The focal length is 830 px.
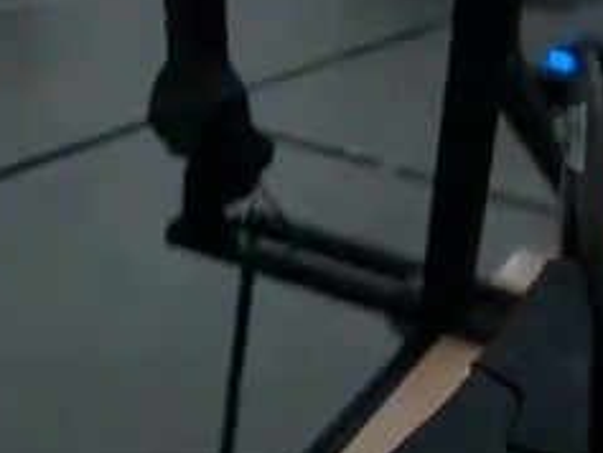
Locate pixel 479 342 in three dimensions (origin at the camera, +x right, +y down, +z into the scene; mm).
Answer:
(146, 96, 676)

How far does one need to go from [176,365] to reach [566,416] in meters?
1.945

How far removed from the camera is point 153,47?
4030 millimetres

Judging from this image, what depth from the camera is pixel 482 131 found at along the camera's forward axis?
2.012 feet

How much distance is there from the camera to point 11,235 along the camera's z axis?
2.448 meters

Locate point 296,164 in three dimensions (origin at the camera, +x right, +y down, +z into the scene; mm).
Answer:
(-7, -225, 3058)

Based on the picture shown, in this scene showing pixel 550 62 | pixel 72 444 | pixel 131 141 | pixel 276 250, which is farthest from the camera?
pixel 131 141

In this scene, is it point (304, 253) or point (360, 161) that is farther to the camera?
point (360, 161)

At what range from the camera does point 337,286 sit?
0.746 m

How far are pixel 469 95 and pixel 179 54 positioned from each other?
0.831ft

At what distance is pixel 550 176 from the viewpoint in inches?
24.06

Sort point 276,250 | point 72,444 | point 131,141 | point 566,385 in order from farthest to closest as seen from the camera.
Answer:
point 131,141 > point 72,444 > point 276,250 > point 566,385

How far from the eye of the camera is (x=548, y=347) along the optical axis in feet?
0.250

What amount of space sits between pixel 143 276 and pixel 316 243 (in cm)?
156.4

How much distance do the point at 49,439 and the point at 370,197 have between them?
136.6 centimetres

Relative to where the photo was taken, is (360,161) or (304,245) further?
(360,161)

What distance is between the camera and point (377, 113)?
3.546 meters

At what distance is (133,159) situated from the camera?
9.669ft

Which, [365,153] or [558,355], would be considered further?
[365,153]

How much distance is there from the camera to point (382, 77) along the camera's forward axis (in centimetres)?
399.4

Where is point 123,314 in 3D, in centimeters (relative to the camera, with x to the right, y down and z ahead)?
(-40.1, 20.3, 214.5)

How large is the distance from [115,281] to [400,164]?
3.930ft

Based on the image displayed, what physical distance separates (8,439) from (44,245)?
745 mm
